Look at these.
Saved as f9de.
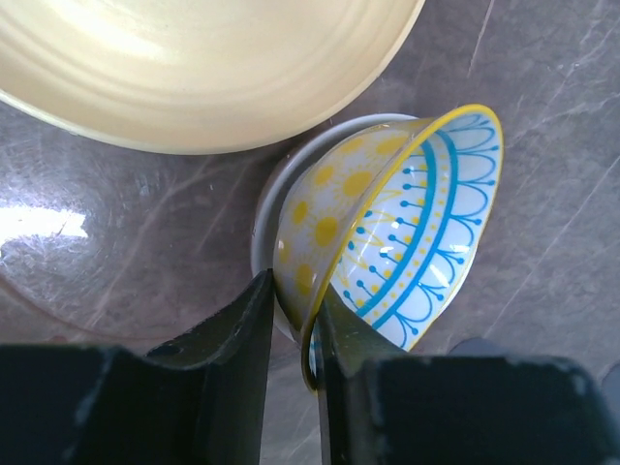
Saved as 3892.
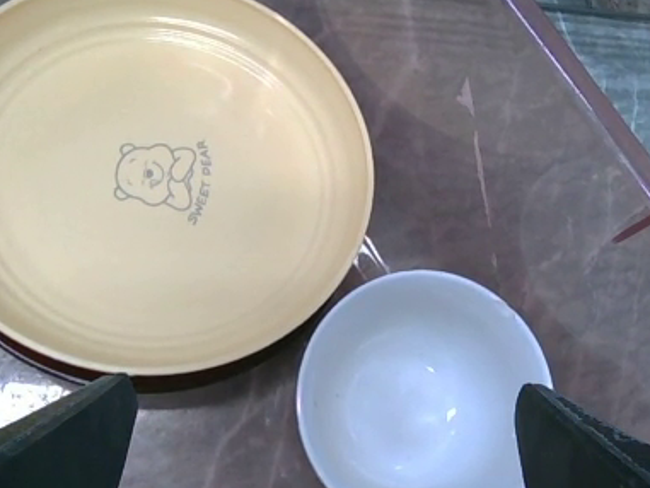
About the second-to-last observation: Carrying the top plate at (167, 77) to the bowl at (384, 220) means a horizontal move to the right in the frame.
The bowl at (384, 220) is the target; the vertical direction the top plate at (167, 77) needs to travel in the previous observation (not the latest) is down.
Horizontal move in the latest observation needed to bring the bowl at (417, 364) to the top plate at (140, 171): left.
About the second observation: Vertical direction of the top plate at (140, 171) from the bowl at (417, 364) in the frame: up
